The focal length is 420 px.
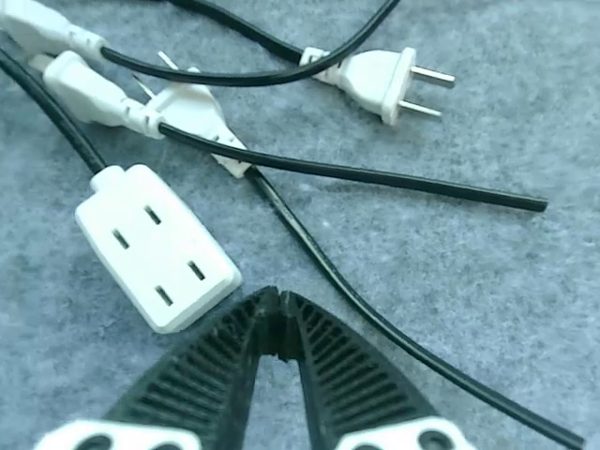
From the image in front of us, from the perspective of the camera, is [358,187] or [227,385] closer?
[227,385]

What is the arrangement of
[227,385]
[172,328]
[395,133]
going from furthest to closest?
[395,133] > [172,328] > [227,385]

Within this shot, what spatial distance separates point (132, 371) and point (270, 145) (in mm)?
86

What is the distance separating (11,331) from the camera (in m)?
0.138

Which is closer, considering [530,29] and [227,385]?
[227,385]

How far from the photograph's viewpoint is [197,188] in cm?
14.3

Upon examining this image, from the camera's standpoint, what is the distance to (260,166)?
0.144 meters

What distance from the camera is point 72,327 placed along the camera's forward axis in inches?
5.41

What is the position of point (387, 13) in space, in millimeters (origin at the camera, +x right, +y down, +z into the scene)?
(26, -74, 148)

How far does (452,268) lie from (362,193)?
3.8cm

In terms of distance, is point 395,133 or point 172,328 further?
point 395,133

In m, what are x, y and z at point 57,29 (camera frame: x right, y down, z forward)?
(-0.083, -0.064, 0.139)

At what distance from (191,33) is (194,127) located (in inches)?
1.54

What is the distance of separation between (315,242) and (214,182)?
4.0cm

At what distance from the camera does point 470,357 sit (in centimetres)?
13.1

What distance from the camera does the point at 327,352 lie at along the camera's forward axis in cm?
9.9

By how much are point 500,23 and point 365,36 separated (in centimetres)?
4.8

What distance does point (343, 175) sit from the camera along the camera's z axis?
0.137 metres

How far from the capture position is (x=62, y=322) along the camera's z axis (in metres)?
0.138

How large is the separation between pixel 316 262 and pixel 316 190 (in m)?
0.024

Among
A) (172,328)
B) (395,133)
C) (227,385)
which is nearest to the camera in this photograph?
(227,385)

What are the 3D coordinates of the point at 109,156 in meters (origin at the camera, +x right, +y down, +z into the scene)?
(-0.070, -0.024, 0.146)

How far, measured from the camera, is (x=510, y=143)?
14.1cm
